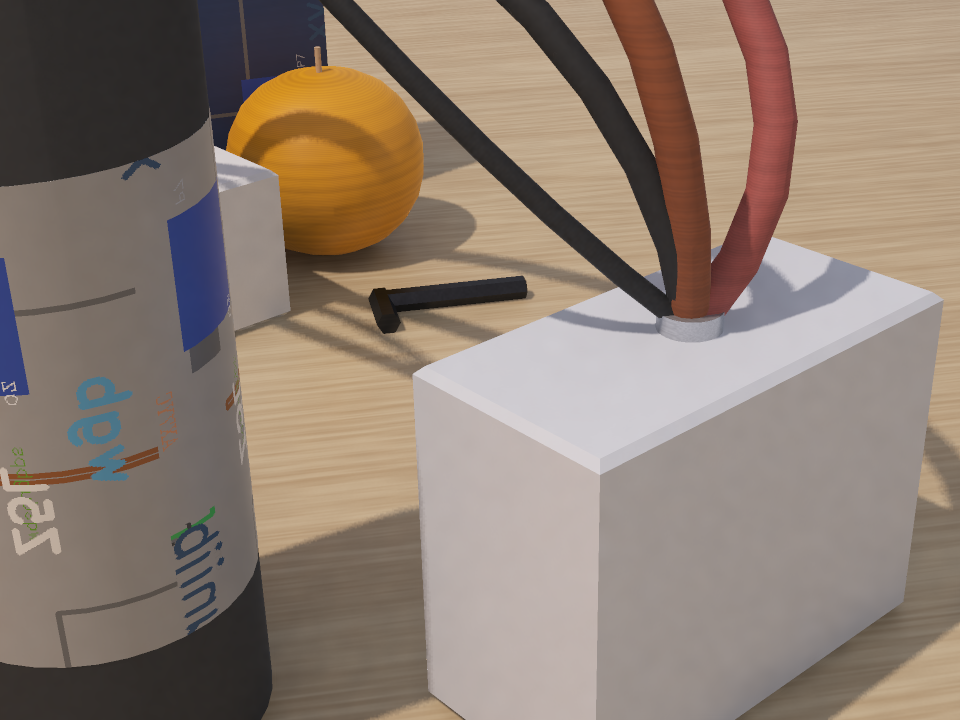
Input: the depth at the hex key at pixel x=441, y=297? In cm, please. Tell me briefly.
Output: About 56.6 cm.
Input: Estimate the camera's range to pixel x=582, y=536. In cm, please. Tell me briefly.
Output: Estimated at 29.4 cm.
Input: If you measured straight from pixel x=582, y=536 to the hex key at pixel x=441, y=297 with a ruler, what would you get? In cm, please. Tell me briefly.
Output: Approximately 28.1 cm.
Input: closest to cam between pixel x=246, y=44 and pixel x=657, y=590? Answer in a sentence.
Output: Pixel x=657, y=590 is closer.
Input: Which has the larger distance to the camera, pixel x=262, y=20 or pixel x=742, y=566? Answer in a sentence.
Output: My answer is pixel x=262, y=20.
